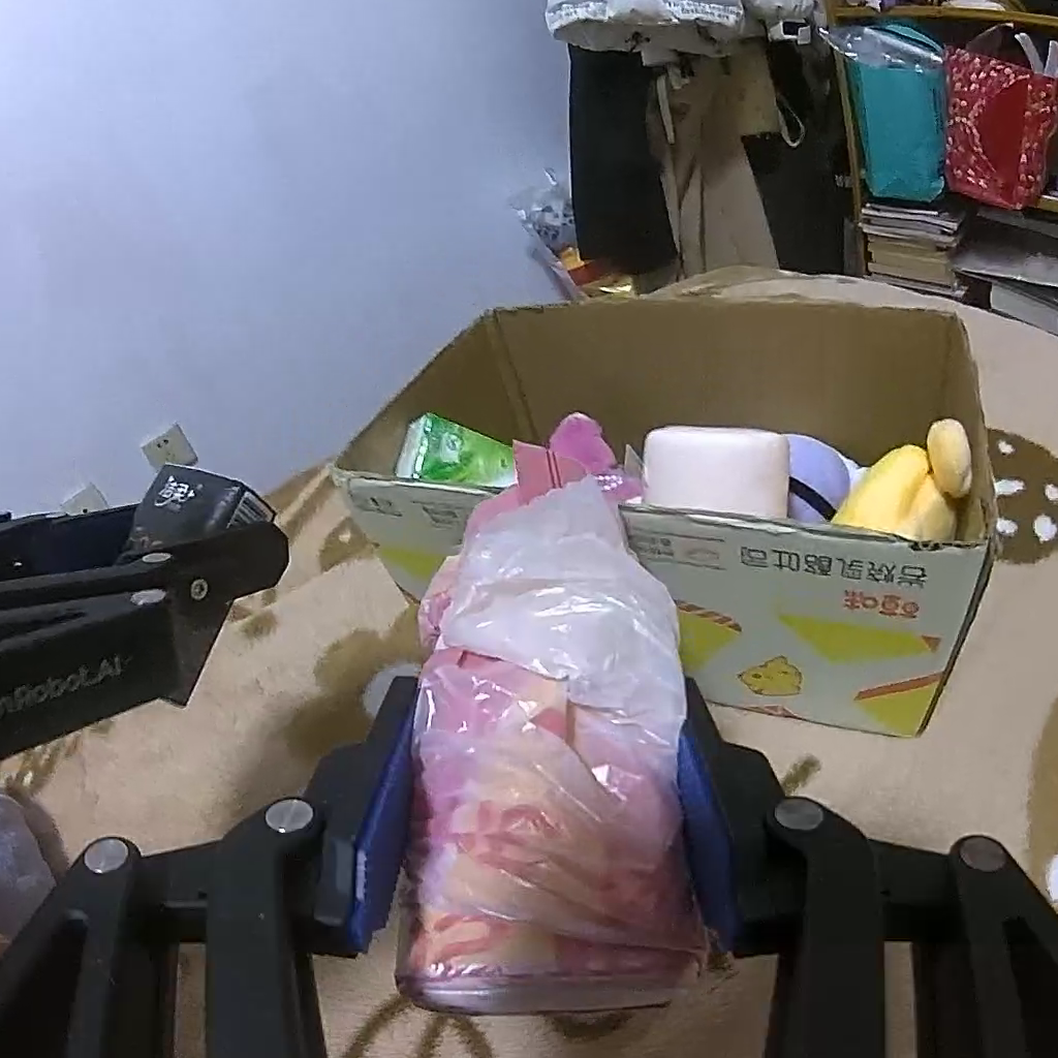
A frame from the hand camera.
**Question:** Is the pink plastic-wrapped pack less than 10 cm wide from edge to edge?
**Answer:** yes

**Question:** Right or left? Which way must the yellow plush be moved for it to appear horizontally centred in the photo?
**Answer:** left

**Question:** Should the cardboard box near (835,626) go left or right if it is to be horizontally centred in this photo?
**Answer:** left

